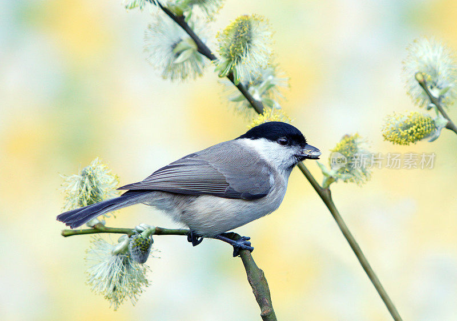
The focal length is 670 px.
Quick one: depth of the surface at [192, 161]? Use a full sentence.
From the lens, the surface at [192, 161] is about 0.305 meters away.
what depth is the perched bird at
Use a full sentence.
From where the picture was taken, the perched bird is about 0.298 meters away.
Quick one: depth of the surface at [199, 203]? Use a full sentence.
By my estimate, the surface at [199, 203] is 0.292 meters from the camera.
